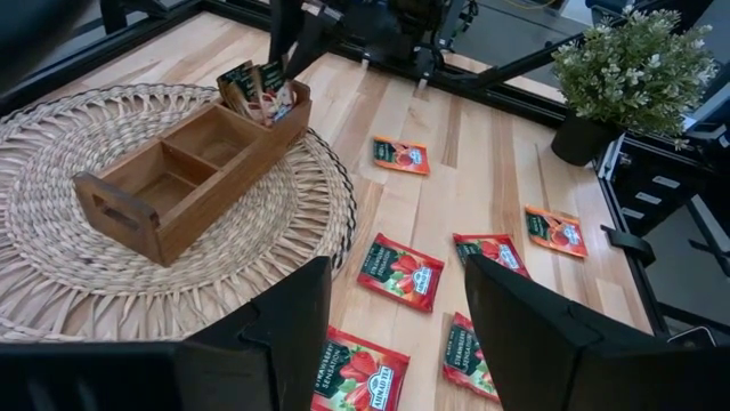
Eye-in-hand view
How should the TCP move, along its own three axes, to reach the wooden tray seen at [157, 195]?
Left: 20.8 cm, down: 5.1 cm and forward: 23.3 cm.
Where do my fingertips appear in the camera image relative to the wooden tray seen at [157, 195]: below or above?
Below.
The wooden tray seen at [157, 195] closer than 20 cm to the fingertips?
No.
